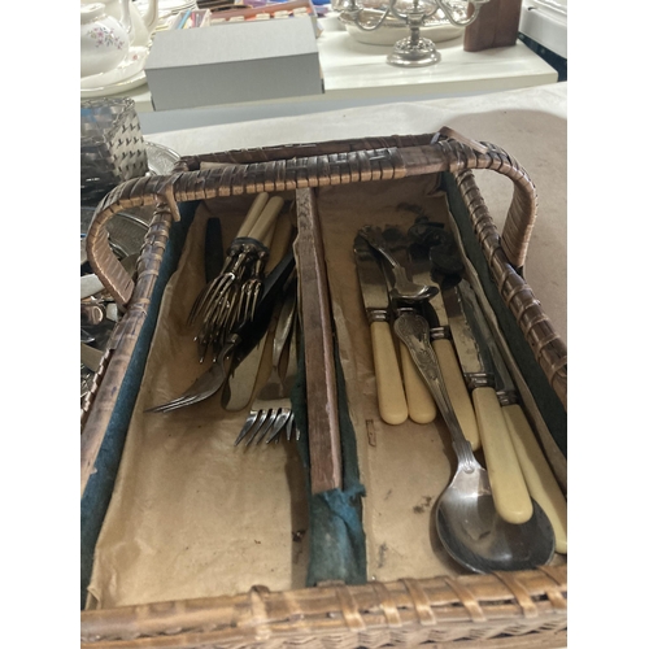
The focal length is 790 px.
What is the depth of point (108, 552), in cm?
52.2
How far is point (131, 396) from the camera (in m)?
0.605
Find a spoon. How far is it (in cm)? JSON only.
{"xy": [473, 486], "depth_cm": 54.0}
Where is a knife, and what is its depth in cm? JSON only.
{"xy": [521, 427], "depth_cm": 57.2}
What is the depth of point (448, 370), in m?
0.618
